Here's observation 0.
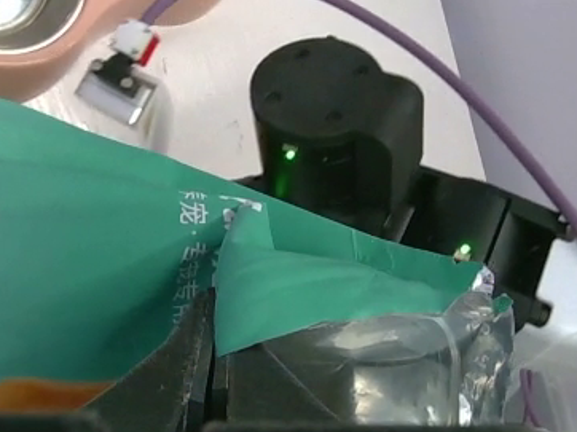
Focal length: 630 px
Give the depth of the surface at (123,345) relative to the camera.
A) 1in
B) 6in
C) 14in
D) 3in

B)

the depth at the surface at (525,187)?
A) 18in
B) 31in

B)

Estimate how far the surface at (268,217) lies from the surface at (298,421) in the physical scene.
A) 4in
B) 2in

A)

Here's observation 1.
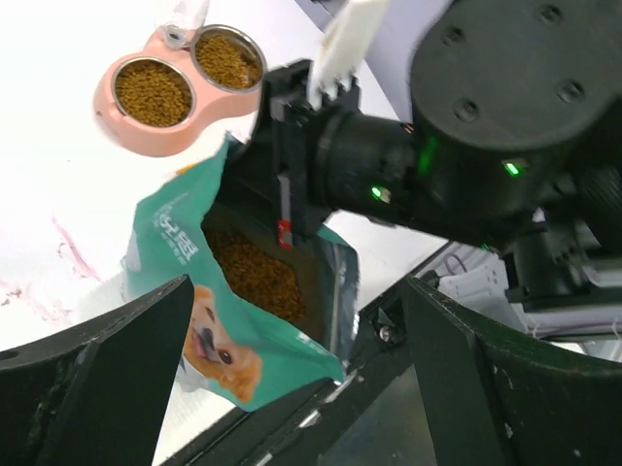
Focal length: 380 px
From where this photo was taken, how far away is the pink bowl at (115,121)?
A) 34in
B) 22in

B)

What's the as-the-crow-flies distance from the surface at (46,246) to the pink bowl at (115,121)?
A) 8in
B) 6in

A)

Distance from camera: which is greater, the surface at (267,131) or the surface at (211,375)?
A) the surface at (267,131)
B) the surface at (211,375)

B)

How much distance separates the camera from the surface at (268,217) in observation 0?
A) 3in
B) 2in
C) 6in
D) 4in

C)

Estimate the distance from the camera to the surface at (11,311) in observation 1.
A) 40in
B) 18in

B)

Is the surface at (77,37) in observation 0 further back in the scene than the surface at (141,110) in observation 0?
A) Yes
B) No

A)

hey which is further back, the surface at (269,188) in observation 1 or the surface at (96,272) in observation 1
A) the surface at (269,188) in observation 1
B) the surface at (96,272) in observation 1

B)

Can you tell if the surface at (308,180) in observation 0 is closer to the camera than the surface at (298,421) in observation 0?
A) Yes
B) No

B)

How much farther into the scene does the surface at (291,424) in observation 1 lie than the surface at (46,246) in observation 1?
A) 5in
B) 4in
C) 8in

B)

